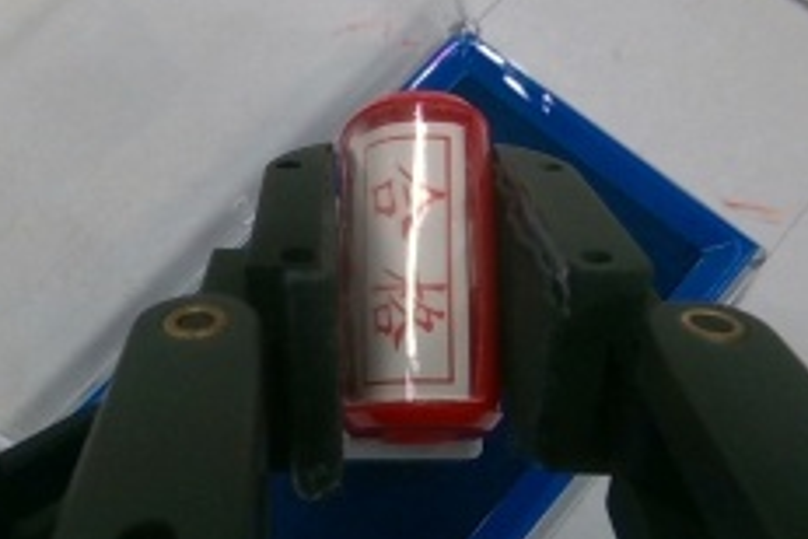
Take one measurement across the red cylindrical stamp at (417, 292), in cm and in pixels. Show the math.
Actual size ≈ 4.8 cm
Edges: (412, 92), (422, 438)
Size in the image = √((422 − 412)² + (438 − 92)²) = 346 px
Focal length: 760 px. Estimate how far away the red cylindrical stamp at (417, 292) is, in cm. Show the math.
Depth = focal length × actual size ÷ size in the image = 760 × 4.8 ÷ 346 = 10.5 cm
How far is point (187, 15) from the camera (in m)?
0.20
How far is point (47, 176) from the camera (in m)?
0.19
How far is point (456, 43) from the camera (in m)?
0.18
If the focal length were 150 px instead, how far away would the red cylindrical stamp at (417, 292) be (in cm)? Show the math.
Depth = focal length × actual size ÷ size in the image = 150 × 4.8 ÷ 346 = 2.1 cm
